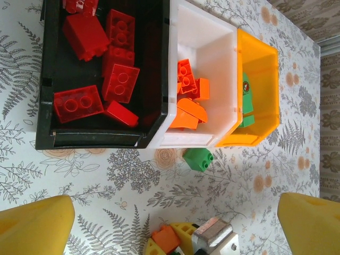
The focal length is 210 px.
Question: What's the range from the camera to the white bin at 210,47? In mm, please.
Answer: Roughly 332 mm.

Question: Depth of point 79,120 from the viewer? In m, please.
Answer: Roughly 0.24 m.

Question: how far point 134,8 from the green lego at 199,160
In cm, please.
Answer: Roughly 23 cm.

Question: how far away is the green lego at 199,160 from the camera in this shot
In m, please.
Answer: Roughly 0.32 m.

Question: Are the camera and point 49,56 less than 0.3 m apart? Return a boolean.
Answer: True

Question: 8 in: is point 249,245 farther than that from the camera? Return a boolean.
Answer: True

